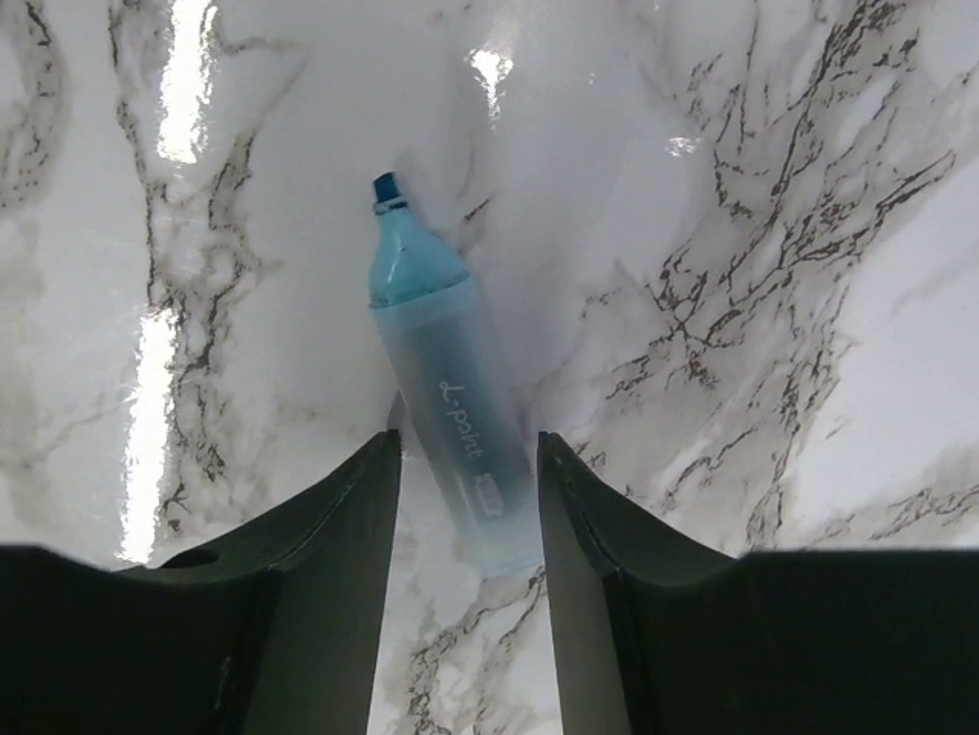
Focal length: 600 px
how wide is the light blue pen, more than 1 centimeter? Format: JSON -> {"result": true}
